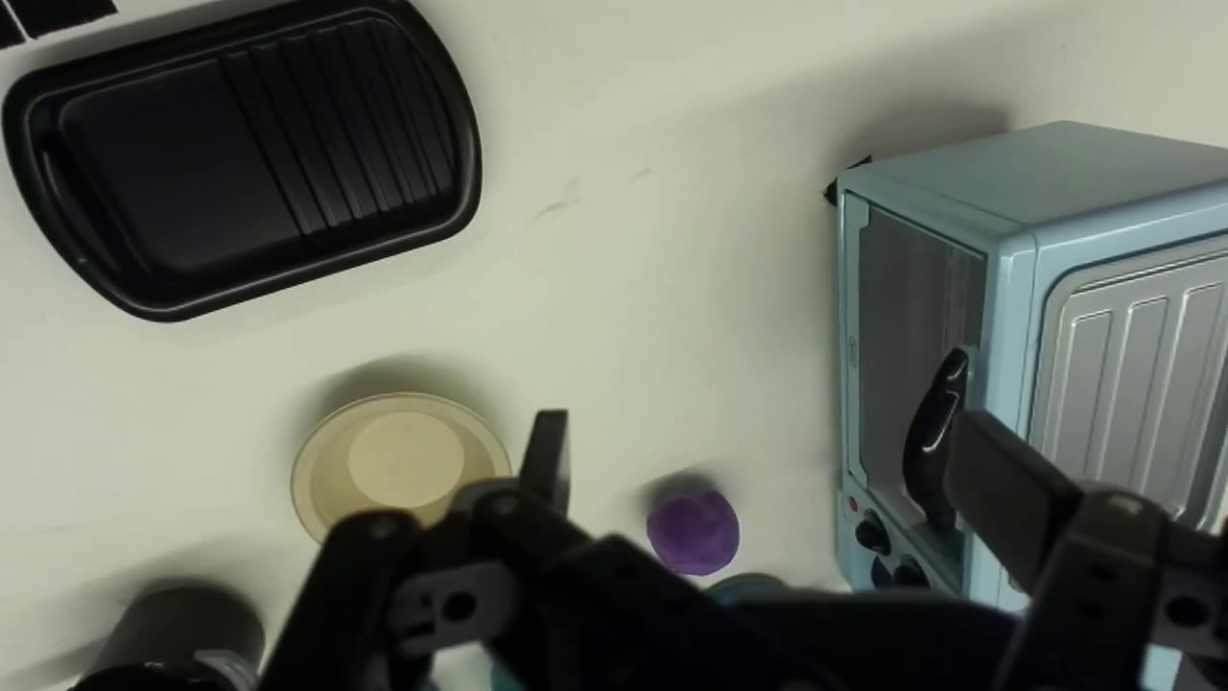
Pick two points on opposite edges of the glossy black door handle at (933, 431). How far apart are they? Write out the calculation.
Real size ≈ 10.1 cm
Endpoints: (925, 519), (939, 367)
Apparent size = sqrt((939 - 925)^2 + (519 - 367)^2) = 153 px
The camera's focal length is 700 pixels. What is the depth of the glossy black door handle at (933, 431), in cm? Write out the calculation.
Distance = focal length * real size / apparent size = 700 * 10.1 / 153 = 46.2 cm
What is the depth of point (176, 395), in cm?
49.6
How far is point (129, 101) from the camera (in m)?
0.411
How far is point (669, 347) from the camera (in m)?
0.567
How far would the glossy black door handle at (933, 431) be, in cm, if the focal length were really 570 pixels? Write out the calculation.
Distance = focal length * real size / apparent size = 570 * 10.1 / 153 = 37.6 cm
